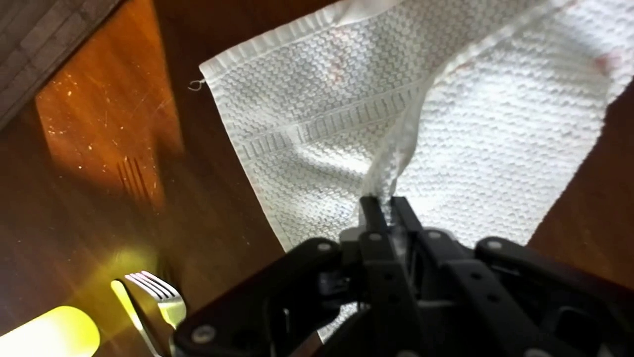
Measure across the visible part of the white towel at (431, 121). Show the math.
Physical size ~ 21.7 cm
Opposite edges: (225, 126), (602, 118)
Apparent size = sqrt((602 - 225)**2 + (126 - 118)**2) = 377 px
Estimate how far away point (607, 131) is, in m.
0.206
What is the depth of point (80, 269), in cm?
33.7
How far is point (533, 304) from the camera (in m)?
0.110
